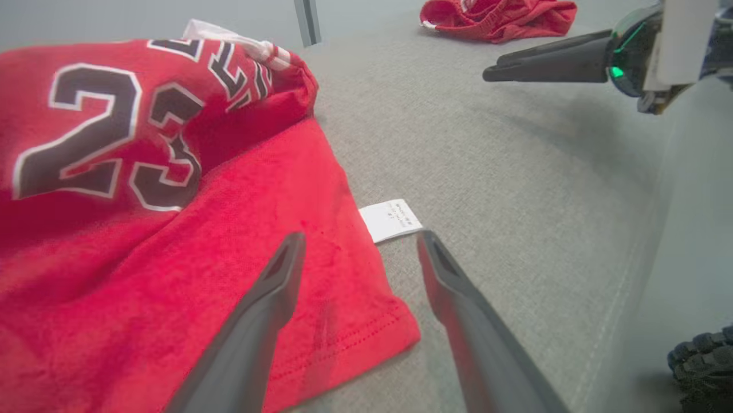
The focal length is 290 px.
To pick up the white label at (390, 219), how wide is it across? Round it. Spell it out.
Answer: three centimetres
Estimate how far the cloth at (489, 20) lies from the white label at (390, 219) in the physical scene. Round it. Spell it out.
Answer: thirty-one centimetres
